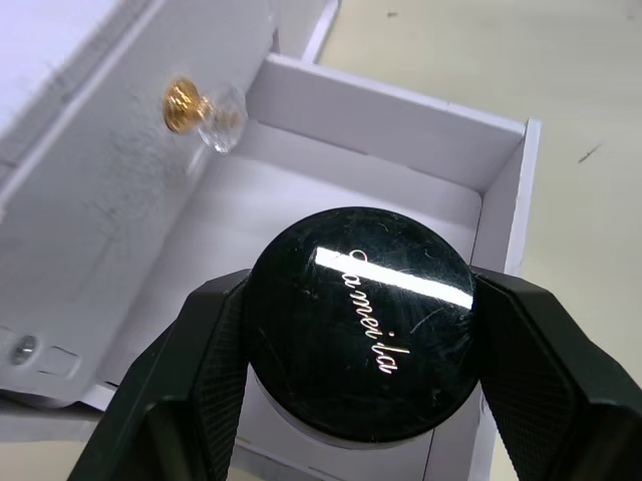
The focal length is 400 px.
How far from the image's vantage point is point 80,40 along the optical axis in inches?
3.05

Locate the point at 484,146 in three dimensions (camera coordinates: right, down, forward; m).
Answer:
(0.067, -0.038, 0.159)

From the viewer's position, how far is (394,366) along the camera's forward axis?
0.073 meters

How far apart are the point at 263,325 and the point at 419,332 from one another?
30 millimetres

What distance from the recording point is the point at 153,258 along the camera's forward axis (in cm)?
11.9

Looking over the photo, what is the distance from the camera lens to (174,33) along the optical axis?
4.01 inches

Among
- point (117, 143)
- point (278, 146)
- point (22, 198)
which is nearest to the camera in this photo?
point (22, 198)

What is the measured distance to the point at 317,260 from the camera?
0.082 meters

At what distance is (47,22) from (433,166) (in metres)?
0.147

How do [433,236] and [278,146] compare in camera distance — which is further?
[278,146]

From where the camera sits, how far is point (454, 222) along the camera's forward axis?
0.576ft

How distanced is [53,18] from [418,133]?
0.129 meters

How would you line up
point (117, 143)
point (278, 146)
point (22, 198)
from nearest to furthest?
point (22, 198) < point (117, 143) < point (278, 146)

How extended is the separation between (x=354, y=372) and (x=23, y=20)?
0.317 ft

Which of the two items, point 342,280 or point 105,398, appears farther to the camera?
point 105,398

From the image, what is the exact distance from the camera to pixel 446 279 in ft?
0.269

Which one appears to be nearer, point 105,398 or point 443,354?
point 443,354

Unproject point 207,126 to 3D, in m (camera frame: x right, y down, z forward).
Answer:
(-0.032, -0.032, 0.113)

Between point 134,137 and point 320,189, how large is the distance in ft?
0.316

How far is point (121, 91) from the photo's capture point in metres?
0.089

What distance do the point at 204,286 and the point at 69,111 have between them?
0.044m

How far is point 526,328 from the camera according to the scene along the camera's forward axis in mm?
65

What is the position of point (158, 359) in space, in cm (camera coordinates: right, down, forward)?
(-2.5, 1.9, 6.1)
